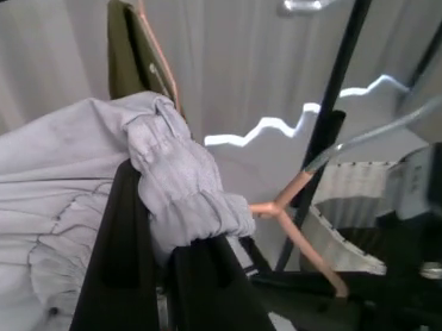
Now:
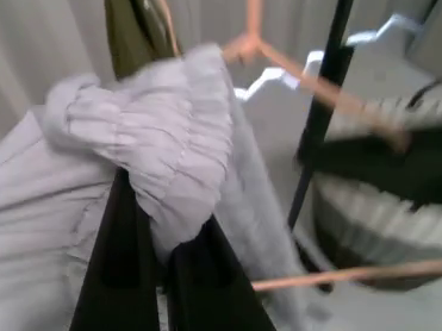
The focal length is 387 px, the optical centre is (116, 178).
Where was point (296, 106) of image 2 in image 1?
[291, 153]
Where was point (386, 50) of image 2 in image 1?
[377, 106]
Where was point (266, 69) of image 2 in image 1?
[263, 118]
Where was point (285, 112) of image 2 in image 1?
[278, 161]
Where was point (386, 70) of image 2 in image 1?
[377, 128]
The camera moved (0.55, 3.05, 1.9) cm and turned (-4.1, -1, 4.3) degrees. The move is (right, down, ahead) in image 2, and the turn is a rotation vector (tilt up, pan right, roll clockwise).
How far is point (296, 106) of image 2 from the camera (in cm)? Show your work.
Same point in image 1: (291, 153)
Lens distortion: small
Without the rotation = (291, 153) rotated by (4.1, 1, -4.3) degrees = (297, 111)
Disparity in y = 111 - 106 = 5 px, too small to triangulate
Depth ~ 153.8 cm
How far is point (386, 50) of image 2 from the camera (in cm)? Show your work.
Same point in image 1: (377, 106)
Lens distortion: small
Without the rotation = (377, 106) rotated by (4.1, 1, -4.3) degrees = (384, 55)
Disparity in y = 55 - 50 = 5 px, too small to triangulate
Depth ~ 162.1 cm
